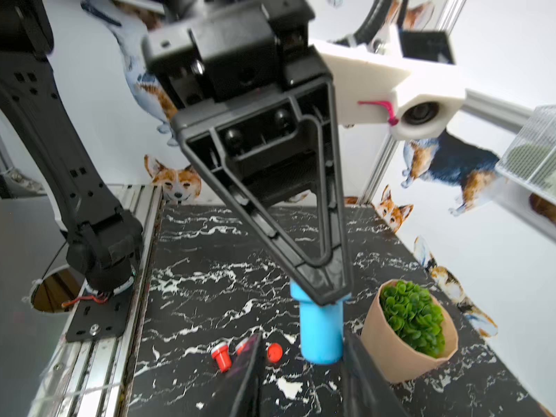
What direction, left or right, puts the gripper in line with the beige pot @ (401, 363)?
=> Right
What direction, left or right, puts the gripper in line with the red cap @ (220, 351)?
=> Left
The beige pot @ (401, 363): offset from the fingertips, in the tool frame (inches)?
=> 5.9 inches right, 10.7 inches down, 6.5 inches forward
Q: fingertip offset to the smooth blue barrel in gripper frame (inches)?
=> 0.2 inches right, 0.5 inches up, 0.0 inches back
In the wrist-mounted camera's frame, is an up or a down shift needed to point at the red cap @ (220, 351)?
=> Down
